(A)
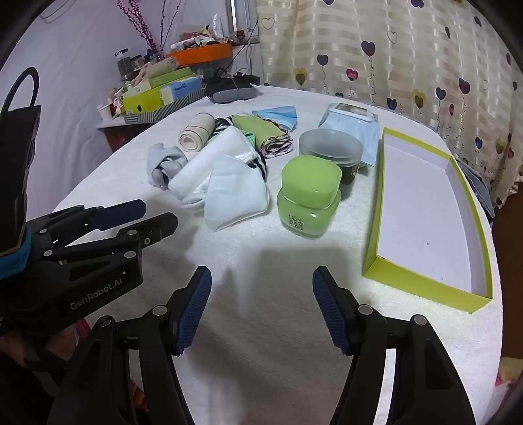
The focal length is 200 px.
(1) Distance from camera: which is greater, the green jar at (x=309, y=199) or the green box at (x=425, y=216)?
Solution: green box
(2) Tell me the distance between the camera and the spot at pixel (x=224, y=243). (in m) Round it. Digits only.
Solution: 0.19
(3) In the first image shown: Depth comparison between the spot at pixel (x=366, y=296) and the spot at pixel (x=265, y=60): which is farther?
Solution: spot at pixel (x=265, y=60)
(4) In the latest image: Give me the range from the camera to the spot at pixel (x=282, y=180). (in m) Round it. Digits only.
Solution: 0.16
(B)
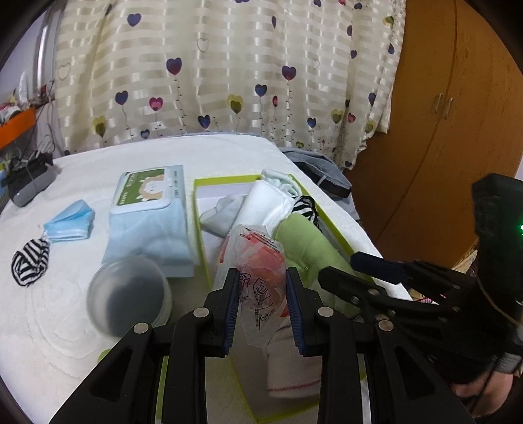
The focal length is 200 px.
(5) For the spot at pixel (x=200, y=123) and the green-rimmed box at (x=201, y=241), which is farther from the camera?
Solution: spot at pixel (x=200, y=123)
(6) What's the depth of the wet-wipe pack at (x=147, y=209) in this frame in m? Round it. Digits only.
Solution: 0.16
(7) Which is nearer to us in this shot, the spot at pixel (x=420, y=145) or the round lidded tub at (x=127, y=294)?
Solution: round lidded tub at (x=127, y=294)
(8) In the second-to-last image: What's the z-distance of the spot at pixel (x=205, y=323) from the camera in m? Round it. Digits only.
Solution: 0.14
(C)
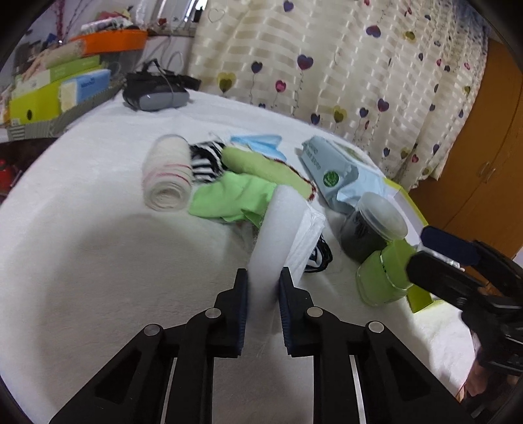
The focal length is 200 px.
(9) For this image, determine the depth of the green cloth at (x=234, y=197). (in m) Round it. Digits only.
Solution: 0.17
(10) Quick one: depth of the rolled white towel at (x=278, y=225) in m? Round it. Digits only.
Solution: 0.12
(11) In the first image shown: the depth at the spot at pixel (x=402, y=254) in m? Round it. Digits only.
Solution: 0.16
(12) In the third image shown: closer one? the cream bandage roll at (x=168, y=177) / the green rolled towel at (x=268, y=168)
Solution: cream bandage roll
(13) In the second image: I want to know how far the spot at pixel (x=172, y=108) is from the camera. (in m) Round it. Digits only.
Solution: 0.55
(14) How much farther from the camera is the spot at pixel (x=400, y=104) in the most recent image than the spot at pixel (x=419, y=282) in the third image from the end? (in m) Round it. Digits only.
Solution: 0.53
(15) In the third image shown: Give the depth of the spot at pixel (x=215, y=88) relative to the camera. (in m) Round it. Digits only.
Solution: 0.54
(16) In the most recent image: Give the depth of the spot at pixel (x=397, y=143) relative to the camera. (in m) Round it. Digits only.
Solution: 0.80
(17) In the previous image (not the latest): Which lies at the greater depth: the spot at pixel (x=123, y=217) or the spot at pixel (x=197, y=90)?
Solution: spot at pixel (x=197, y=90)
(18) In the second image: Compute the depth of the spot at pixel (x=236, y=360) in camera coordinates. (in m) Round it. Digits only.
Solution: 0.14
